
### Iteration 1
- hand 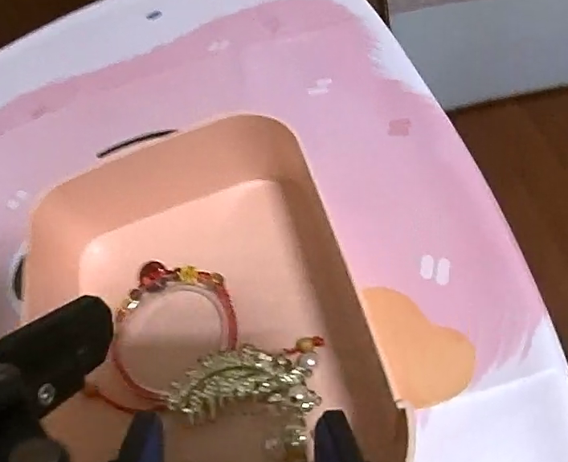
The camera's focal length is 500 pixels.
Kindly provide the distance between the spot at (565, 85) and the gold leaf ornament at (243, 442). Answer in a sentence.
The segment joining the spot at (565, 85) and the gold leaf ornament at (243, 442) has a length of 1307 mm.

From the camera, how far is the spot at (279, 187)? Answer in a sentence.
Relative to the camera, the spot at (279, 187) sits at a depth of 242 mm.

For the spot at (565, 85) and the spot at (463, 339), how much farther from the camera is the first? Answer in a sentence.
Behind the spot at (463, 339), at a greater camera distance, sits the spot at (565, 85), by 931 mm.

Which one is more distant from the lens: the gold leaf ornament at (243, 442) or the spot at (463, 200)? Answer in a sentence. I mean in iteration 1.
Out of the gold leaf ornament at (243, 442) and the spot at (463, 200), the one further from the camera is the spot at (463, 200).


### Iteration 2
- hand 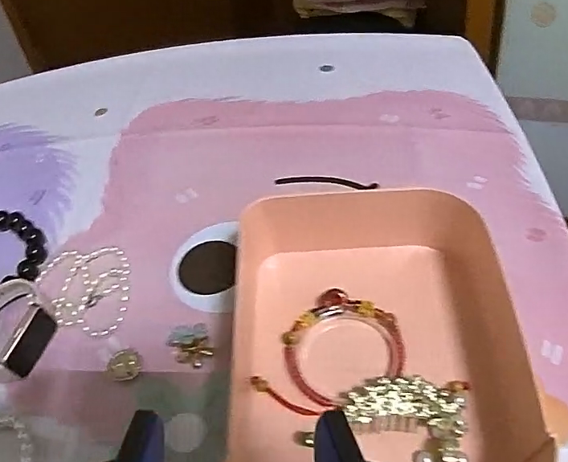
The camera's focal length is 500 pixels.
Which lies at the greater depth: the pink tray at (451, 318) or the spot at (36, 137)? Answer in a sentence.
Checking the pink tray at (451, 318) against the spot at (36, 137), the farther from the camera turns out to be the spot at (36, 137).

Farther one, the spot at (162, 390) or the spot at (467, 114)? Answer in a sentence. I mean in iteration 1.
Out of the spot at (162, 390) and the spot at (467, 114), the one further from the camera is the spot at (467, 114).

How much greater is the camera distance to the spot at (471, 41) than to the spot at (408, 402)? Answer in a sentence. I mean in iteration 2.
The additional distance from the camera to the spot at (471, 41), beyond the spot at (408, 402), is 583 mm.

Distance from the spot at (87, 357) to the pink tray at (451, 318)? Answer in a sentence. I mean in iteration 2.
The segment joining the pink tray at (451, 318) and the spot at (87, 357) has a length of 205 mm.

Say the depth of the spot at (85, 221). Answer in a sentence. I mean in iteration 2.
In camera coordinates, the spot at (85, 221) has a depth of 336 mm.

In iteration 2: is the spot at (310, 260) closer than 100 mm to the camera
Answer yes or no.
no

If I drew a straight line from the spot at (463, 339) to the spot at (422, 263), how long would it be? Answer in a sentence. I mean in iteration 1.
In the real scene, the spot at (463, 339) and the spot at (422, 263) are separated by 39 mm, point to point.

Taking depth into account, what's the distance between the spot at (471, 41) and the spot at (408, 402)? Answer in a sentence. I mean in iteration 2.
Between the spot at (471, 41) and the spot at (408, 402), the distance is 775 mm.

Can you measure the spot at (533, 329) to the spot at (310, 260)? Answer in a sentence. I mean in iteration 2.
The spot at (533, 329) and the spot at (310, 260) are 136 mm apart.

